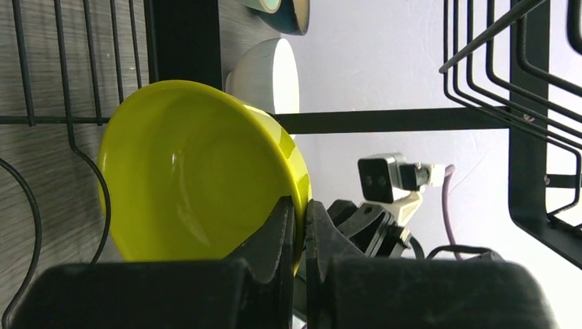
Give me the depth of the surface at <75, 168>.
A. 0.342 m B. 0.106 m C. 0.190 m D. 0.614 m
C. 0.190 m
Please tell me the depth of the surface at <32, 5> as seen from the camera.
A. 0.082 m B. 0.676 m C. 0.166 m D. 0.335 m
C. 0.166 m
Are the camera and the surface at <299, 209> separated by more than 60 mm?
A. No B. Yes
B. Yes
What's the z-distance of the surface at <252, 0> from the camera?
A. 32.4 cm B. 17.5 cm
A. 32.4 cm
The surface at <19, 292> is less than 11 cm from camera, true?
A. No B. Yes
A. No
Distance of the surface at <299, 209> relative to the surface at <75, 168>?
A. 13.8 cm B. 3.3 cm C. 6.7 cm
A. 13.8 cm
